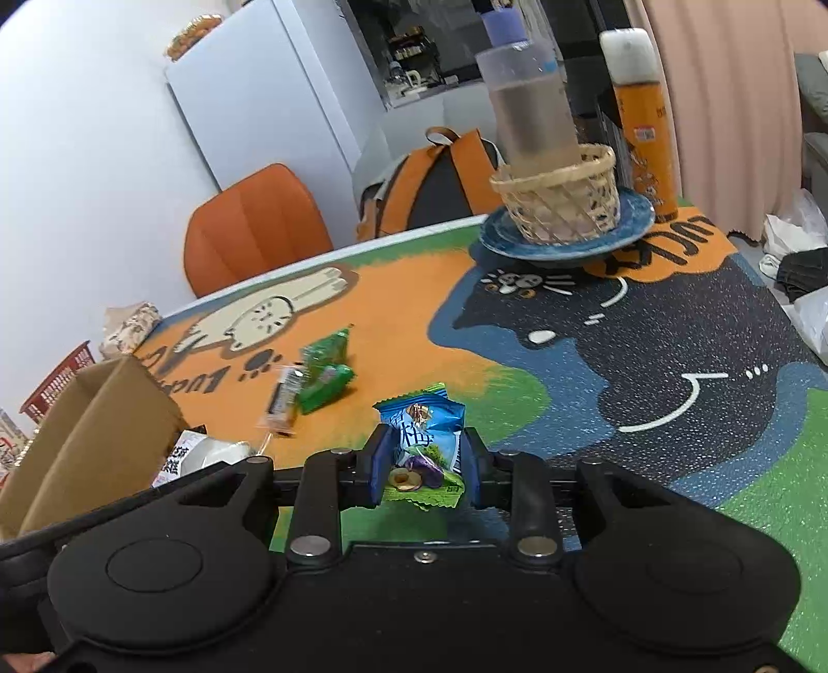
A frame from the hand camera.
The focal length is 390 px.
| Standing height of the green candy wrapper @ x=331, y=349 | 35 mm |
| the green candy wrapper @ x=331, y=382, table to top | 25 mm |
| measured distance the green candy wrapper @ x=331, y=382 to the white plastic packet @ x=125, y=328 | 625 mm |
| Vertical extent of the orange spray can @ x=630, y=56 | 179 mm |
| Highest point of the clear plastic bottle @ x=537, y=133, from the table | 180 mm |
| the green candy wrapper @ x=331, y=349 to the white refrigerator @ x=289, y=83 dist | 1022 mm |
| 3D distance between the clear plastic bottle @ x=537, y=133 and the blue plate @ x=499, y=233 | 105 mm |
